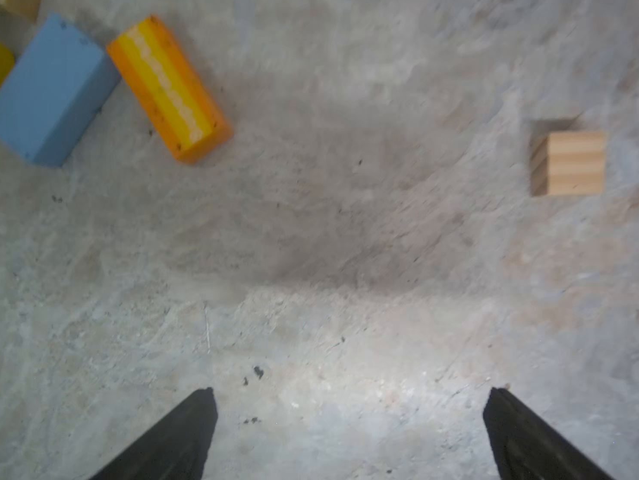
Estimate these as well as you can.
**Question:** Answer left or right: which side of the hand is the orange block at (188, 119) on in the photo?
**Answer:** Left

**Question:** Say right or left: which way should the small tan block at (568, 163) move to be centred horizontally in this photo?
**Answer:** Left

